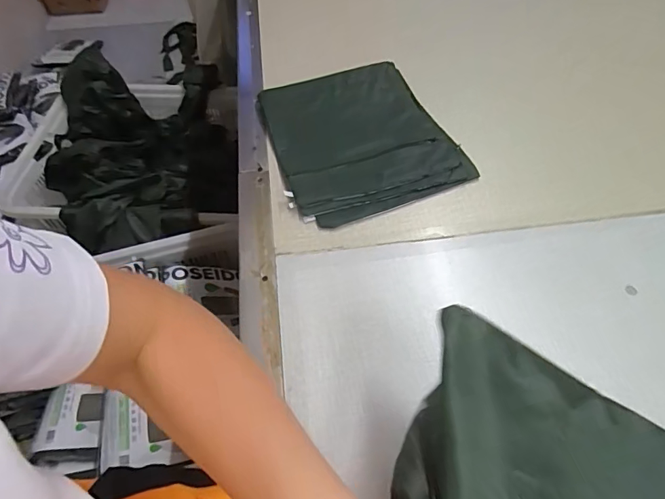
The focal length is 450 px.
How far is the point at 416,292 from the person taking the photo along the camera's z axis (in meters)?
0.58

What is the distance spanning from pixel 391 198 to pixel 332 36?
0.90 meters

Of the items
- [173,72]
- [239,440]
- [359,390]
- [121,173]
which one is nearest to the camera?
[239,440]

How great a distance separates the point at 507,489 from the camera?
0.31m

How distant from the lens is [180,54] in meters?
2.14

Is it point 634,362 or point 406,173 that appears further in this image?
point 406,173

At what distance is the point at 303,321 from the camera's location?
563 mm

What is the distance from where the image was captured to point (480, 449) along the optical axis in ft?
1.07

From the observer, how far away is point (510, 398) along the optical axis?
1.126ft

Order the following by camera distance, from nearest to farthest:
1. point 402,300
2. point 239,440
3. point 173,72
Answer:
point 239,440 < point 402,300 < point 173,72

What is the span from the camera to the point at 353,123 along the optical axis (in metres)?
0.77

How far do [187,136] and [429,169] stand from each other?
1069mm

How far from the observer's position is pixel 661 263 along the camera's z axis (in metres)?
0.60

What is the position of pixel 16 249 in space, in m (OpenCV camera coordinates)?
(-0.156, 0.000, 0.221)

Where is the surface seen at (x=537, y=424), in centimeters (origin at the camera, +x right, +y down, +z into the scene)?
(15.1, 12.9, 32.9)

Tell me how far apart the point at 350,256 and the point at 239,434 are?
375 mm

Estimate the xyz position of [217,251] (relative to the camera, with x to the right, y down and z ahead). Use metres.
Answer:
(-0.309, 0.006, 1.200)

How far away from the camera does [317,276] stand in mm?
602

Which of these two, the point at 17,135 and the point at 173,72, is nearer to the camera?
the point at 17,135

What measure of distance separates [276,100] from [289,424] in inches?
25.14

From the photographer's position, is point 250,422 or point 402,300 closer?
point 250,422

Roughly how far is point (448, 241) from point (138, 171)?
100.6 centimetres

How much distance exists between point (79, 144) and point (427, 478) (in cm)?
137.5
